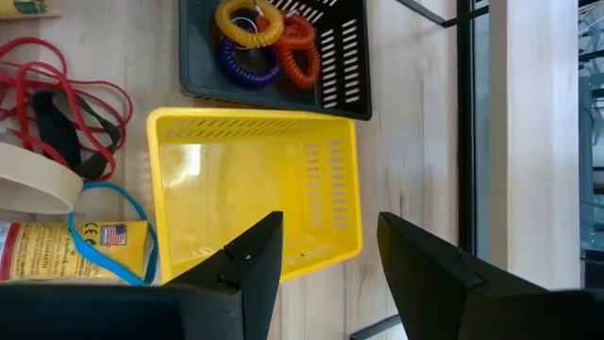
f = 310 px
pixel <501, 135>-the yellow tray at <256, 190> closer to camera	Pixel <501, 135>
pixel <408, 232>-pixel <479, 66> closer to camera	Pixel <408, 232>
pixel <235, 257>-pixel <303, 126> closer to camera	Pixel <235, 257>
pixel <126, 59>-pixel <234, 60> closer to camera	Pixel <126, 59>
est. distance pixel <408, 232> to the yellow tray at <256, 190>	18.4 centimetres
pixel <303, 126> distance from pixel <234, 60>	7.2 centimetres
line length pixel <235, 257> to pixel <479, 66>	52.0 centimetres
